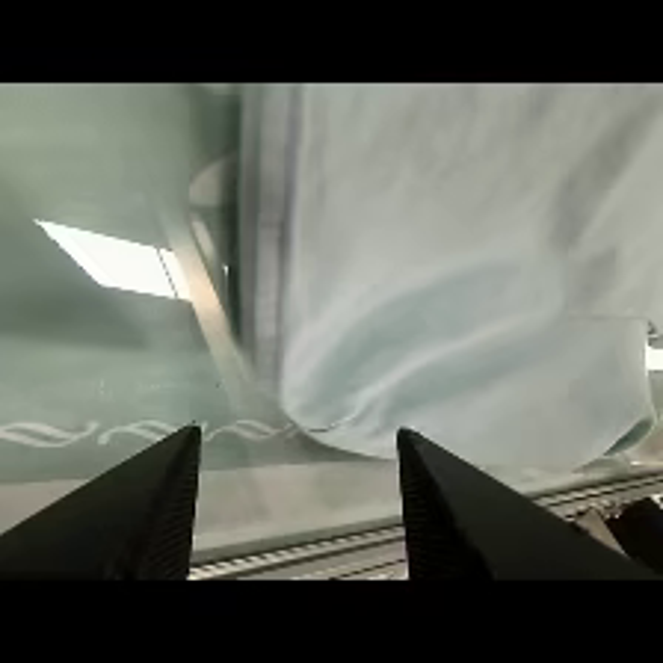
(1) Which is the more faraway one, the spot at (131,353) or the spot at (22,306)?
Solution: the spot at (131,353)
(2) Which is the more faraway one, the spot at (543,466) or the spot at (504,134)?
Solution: the spot at (543,466)
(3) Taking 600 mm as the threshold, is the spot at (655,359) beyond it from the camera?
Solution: no
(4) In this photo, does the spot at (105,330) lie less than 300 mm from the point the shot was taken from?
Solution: yes
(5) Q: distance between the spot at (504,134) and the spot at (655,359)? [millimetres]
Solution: 269 mm
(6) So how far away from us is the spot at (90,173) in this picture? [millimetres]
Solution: 139 mm
